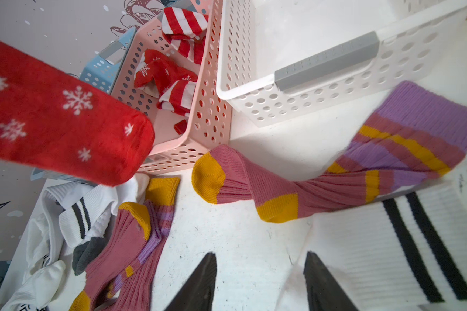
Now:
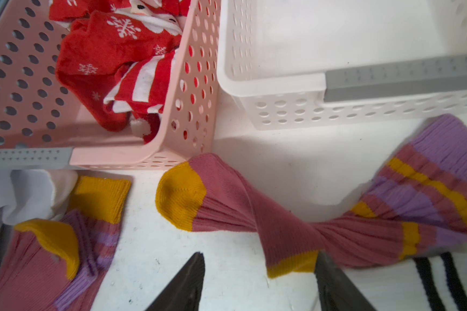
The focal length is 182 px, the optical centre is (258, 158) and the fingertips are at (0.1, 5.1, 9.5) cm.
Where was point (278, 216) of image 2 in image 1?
[265, 177]
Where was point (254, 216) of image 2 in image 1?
[248, 178]
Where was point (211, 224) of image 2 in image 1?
[229, 196]
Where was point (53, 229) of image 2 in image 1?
[137, 206]
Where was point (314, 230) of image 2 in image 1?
[293, 184]
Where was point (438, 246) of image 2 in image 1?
[399, 185]
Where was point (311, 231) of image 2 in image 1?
[291, 184]
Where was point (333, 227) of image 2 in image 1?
[310, 181]
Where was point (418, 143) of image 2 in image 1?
[381, 110]
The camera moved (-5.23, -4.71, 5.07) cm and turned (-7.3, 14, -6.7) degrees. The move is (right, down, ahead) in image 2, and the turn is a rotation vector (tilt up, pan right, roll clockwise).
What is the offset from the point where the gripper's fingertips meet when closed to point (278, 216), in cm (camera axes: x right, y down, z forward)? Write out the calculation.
Match in image 1: (265, 177)
Lens distortion: small
Without the rotation = (265, 177) rotated by (7.3, -14, 6.7) degrees = (219, 152)
Shift in y = 152 - 216 = -64 px
Pixels from centre = 152 - 158 = -6 px
Depth = (focal length * move down - pixels from centre * move ahead) / shift = (182 * (-4.71) - (-6) * 5.07) / (-64) = (-857.22 - (-30.42)) / (-64) = -826.8 / (-64) = 12.9 cm
Right of the camera ~ 1.4 cm
Down from the camera ~ 3.9 cm
Offset = (right, down, depth) - fingertips = (1.4, 3.9, 12.9) - (0.1, 5.1, 9.5) = (1.3, -1.2, 3.4) cm
Would closing now pinch that exact spot? no
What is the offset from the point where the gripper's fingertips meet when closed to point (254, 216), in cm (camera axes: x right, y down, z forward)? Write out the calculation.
Match in image 1: (248, 178)
Lens distortion: small
Without the rotation = (248, 178) rotated by (7.3, -14, 6.7) degrees = (201, 151)
Shift in y = 151 - 216 = -65 px
Pixels from centre = 151 - 158 = -7 px
Depth = (focal length * move down - pixels from centre * move ahead) / shift = (182 * (-4.71) - (-7) * 5.07) / (-65) = (-857.22 - (-35.49)) / (-65) = -821.73 / (-65) = 12.6 cm
Right of the camera ~ -0.2 cm
Down from the camera ~ 3.8 cm
Offset = (right, down, depth) - fingertips = (-0.2, 3.8, 12.6) - (0.1, 5.1, 9.5) = (-0.3, -1.3, 3.1) cm
Would closing now pinch that exact spot? no
